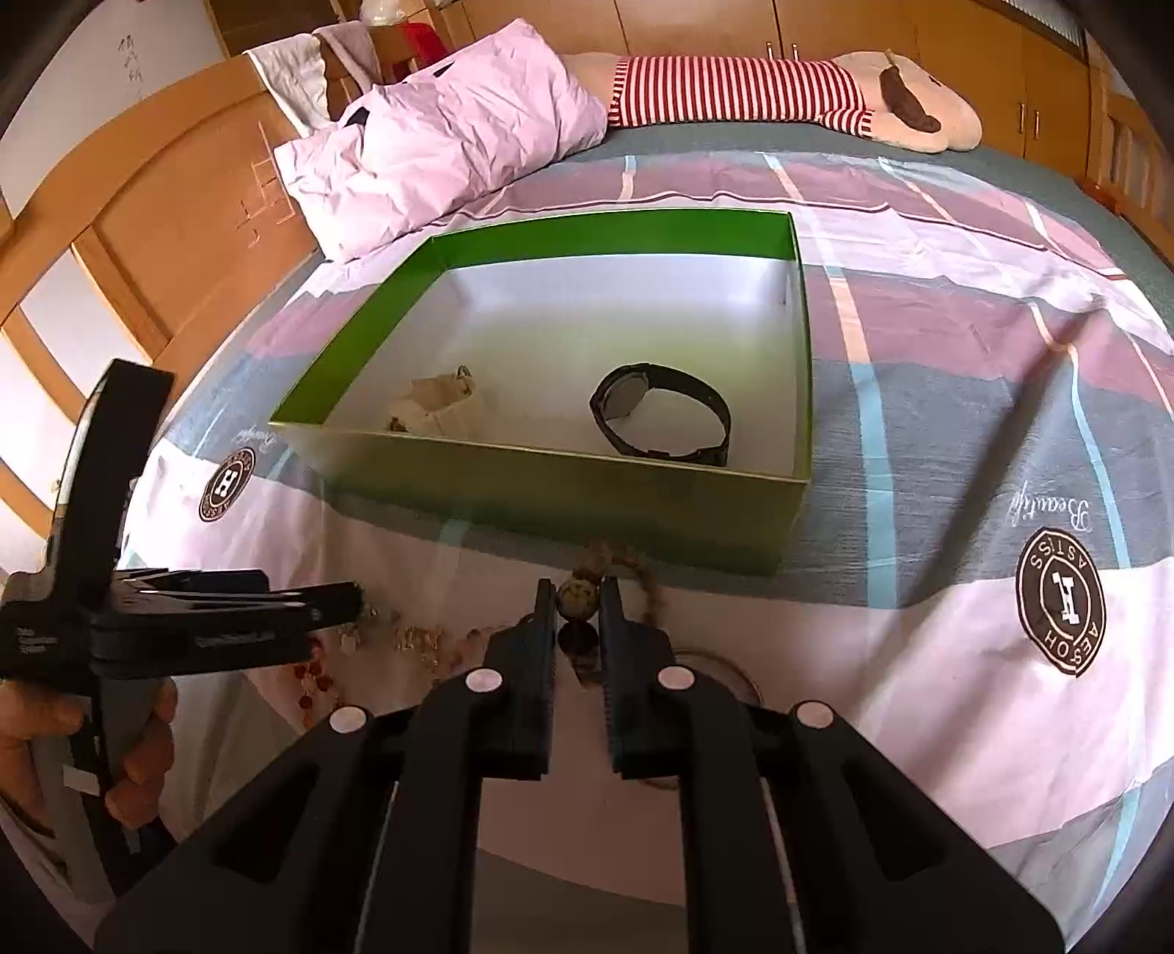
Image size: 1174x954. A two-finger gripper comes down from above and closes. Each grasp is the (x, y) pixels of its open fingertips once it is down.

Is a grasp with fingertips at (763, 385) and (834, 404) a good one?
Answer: Yes

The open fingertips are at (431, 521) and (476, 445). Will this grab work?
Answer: Yes

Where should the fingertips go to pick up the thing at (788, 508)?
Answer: [[765, 327], [829, 337]]

